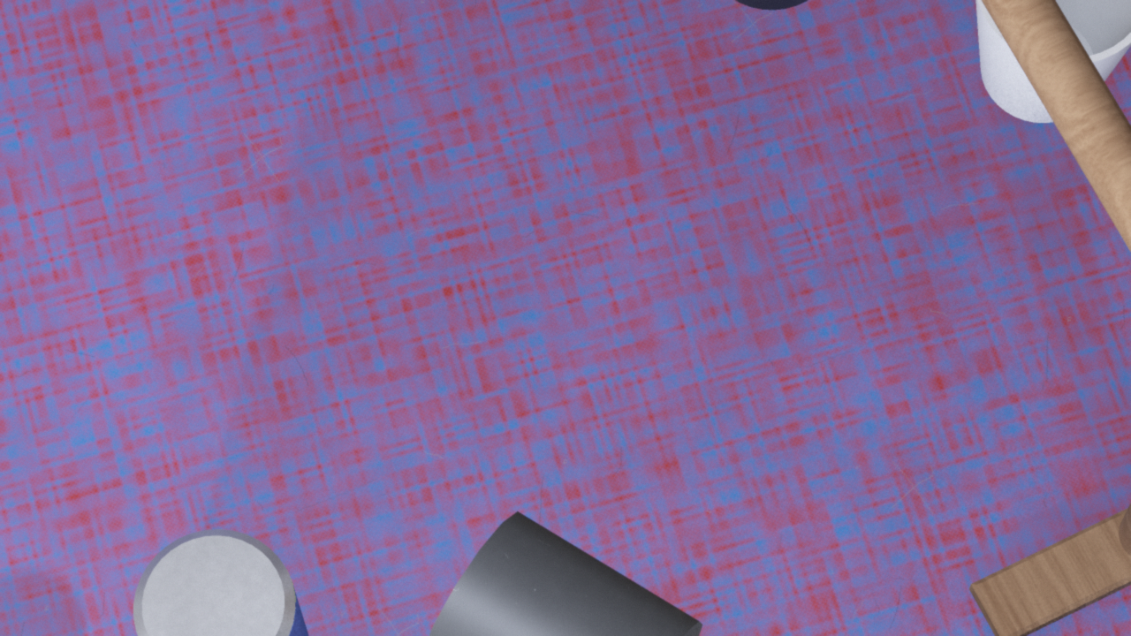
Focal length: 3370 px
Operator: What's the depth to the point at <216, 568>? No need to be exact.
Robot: 1.4 m
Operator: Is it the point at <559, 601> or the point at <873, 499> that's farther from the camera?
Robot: The point at <873, 499>
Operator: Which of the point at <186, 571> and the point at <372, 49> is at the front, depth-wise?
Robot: The point at <186, 571>
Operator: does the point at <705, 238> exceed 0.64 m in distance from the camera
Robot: Yes
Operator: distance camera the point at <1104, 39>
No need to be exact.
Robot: 1.4 m
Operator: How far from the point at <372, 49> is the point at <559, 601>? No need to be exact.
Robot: 0.6 m
